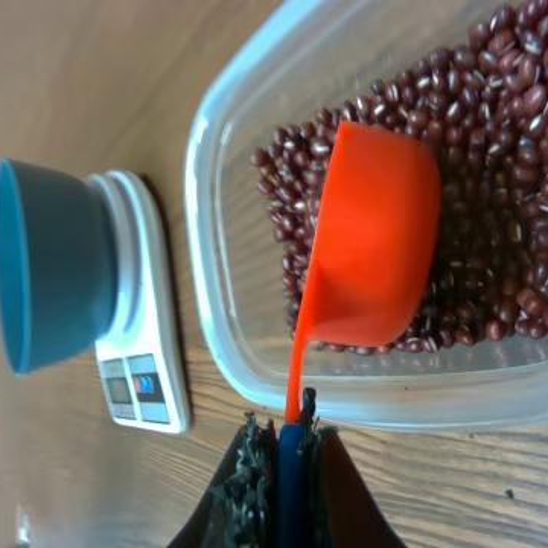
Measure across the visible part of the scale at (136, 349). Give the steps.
Physical span ≈ 21.2 cm
Opposite edges: (114, 170), (148, 428)
Span in the image = √((148 − 114)² + (428 − 170)²) = 260 px
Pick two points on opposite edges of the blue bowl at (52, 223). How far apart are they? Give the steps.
Physical span ≈ 13.8 cm
Opposite edges: (49, 170), (59, 360)
Span in the image = √((59 − 49)² + (360 − 170)²) = 190 px
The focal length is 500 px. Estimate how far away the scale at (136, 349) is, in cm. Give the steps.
Distance from the camera = focal length × physical span ÷ span in the image = 500 × 21.2 ÷ 260 = 40.8 cm
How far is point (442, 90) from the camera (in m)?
0.153
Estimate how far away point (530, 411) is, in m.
0.094
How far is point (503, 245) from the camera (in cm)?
14.7
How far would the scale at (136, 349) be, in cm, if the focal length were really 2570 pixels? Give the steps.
Distance from the camera = focal length × physical span ÷ span in the image = 2570 × 21.2 ÷ 260 = 209.6 cm
